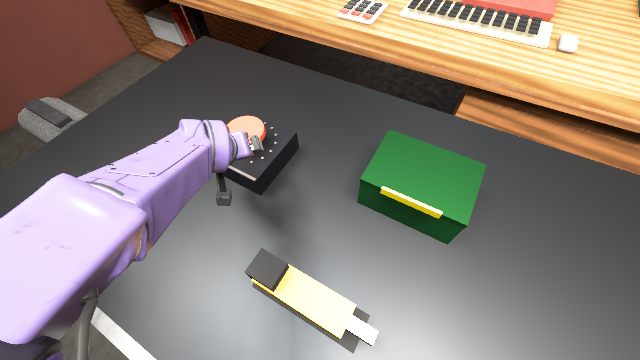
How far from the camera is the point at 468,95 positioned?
1.12 metres

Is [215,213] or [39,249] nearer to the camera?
[39,249]

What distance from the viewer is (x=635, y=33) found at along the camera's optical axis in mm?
1047

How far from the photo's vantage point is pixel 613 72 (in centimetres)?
92.4

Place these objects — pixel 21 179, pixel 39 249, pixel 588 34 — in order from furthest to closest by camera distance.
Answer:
pixel 588 34 > pixel 21 179 > pixel 39 249

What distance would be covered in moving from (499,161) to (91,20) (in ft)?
9.86

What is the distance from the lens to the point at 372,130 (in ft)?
2.60

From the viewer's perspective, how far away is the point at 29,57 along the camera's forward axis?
1949mm

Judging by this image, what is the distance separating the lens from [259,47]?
2452 mm

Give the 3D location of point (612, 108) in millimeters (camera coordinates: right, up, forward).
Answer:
(968, 237, 890)

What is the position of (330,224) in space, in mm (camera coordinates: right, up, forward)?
(25, -104, 631)

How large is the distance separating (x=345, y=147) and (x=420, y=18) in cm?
79.8

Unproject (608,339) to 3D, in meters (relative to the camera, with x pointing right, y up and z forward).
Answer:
(0.520, -0.288, 0.485)

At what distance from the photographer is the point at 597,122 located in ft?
3.15

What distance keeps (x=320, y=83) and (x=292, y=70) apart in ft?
0.42

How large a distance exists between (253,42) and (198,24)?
0.72 m

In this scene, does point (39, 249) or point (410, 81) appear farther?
point (410, 81)

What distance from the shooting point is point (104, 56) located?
2.34 m

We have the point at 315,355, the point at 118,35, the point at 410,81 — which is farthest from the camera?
the point at 118,35

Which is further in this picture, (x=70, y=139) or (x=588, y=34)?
(x=588, y=34)

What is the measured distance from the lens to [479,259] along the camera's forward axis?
0.57 m

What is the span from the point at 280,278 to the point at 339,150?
0.39 meters

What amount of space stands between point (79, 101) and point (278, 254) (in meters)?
2.53
